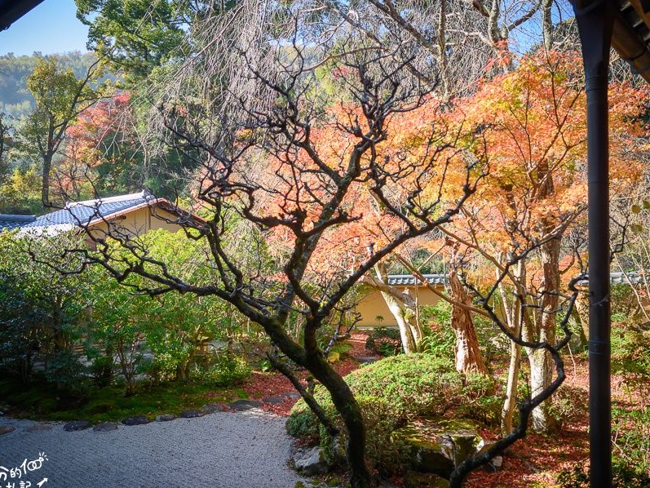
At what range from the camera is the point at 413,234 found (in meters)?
3.63

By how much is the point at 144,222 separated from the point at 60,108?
8.49 m

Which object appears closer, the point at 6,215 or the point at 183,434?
the point at 183,434

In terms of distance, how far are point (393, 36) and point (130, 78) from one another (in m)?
14.8

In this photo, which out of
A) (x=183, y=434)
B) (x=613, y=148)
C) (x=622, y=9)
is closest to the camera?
(x=622, y=9)

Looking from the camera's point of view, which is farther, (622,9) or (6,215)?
(6,215)

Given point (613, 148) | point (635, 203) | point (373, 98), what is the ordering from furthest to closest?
point (635, 203)
point (613, 148)
point (373, 98)

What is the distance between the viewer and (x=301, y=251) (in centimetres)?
369

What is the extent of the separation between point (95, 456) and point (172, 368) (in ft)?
12.5

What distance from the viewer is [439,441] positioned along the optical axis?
625cm

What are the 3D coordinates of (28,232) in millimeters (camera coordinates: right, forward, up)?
(-5798, 9810, 210)

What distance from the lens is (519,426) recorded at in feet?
10.3

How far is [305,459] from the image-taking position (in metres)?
6.55

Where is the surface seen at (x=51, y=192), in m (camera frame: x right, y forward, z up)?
(-12.58, 23.07, 2.38)

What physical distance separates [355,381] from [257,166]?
4.04 m

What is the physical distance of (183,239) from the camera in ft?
36.1

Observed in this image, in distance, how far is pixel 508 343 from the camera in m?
12.7

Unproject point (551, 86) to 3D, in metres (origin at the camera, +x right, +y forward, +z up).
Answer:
(2.66, 5.61, 1.83)

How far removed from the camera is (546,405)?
7457 millimetres

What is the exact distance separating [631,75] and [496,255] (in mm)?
3673

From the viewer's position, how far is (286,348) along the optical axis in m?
4.02

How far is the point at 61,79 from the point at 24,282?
1444 centimetres

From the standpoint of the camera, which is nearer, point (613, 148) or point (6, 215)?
point (613, 148)
